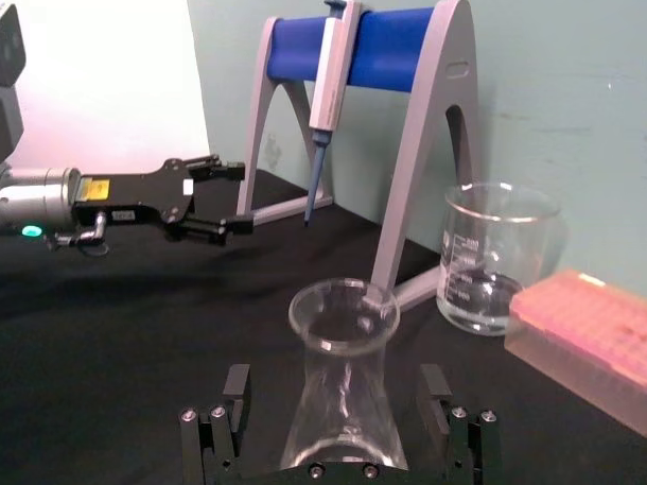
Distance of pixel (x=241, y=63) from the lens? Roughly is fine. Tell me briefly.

818 millimetres from the camera.

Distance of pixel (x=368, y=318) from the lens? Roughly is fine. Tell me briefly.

195 millimetres from the camera.

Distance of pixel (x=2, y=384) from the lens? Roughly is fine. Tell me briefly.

331 millimetres from the camera.

